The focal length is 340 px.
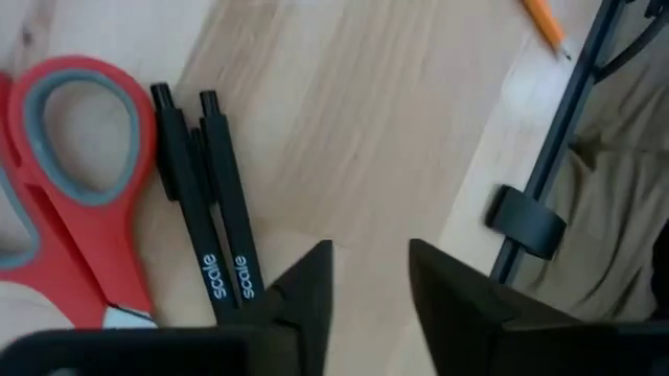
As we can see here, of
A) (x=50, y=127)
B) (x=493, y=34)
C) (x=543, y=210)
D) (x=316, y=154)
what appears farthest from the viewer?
(x=543, y=210)

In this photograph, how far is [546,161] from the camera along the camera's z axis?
7.77 inches

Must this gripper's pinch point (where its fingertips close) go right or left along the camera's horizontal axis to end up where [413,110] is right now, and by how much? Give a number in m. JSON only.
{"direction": "right", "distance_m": 0.027}

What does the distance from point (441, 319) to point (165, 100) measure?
114 millimetres

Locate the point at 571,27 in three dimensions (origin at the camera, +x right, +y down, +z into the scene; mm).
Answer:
(135, -95, 193)

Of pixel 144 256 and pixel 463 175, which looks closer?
pixel 144 256

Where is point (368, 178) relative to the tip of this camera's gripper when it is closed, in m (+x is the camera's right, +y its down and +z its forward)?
(0.005, -0.026, 0.051)

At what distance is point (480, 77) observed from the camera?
0.175m

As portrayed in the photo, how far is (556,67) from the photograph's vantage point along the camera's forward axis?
194 mm

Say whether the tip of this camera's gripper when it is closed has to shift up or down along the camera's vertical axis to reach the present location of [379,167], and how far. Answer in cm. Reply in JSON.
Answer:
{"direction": "up", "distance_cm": 3.1}

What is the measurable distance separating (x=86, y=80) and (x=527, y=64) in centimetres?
20.6

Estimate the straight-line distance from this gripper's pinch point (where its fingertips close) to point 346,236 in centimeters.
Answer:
5.1

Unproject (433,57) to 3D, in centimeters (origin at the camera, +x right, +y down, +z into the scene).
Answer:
(4.7, -6.5, 16.4)

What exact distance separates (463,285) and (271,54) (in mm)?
113

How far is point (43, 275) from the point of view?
4.52 inches

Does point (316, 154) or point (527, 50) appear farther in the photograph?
point (527, 50)

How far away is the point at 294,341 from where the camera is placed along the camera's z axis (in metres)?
0.056

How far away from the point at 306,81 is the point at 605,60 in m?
0.191

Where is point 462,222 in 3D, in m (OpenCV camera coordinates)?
(0.068, 0.017, 0.184)

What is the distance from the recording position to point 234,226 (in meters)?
0.133

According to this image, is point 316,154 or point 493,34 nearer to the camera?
point 316,154

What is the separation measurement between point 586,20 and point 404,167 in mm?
148

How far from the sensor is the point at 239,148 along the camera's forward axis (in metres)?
0.137

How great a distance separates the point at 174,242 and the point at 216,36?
3.23 inches

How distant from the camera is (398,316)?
17.8 centimetres

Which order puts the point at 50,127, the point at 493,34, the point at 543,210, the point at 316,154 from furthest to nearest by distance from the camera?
the point at 543,210 → the point at 493,34 → the point at 316,154 → the point at 50,127

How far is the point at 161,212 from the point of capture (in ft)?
0.426
